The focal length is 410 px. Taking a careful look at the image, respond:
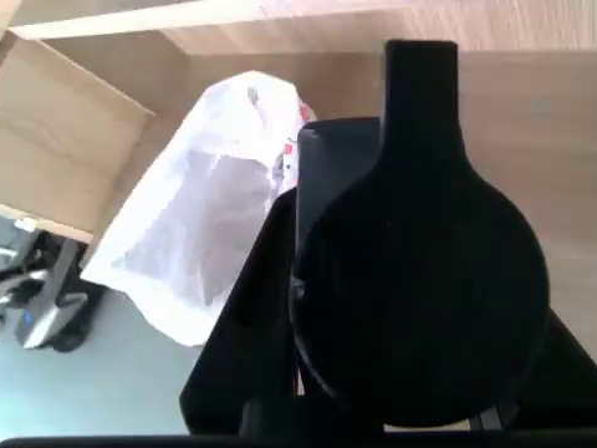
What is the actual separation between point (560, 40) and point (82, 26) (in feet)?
1.781

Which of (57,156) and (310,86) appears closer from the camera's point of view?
(310,86)

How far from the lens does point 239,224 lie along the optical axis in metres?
0.598

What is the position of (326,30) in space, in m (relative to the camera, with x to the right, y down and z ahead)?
(0.040, -0.271, 0.562)

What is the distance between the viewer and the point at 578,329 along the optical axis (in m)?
0.327

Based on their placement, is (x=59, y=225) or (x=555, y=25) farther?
(x=59, y=225)

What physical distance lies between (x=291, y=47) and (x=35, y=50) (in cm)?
42.2

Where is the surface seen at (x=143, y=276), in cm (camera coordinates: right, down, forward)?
(-19.9, 6.8, 53.9)

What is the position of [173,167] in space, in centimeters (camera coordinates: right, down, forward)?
(-14.5, -6.7, 48.7)

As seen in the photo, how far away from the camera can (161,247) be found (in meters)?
0.576

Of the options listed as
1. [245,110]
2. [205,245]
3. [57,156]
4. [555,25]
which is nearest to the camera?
[555,25]

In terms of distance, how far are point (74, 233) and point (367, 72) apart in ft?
2.097

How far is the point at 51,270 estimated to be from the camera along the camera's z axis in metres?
1.793

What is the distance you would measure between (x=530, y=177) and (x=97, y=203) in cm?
77.5

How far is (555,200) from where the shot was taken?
37.4cm

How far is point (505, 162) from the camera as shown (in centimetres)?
41.6

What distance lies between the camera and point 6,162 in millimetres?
719

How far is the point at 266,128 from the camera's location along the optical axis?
0.528m

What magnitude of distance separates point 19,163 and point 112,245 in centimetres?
36.0

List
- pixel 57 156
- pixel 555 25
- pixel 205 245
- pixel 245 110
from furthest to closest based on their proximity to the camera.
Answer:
pixel 57 156
pixel 205 245
pixel 245 110
pixel 555 25

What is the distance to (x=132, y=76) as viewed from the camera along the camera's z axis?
2.547 feet

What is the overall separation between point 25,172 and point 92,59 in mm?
230
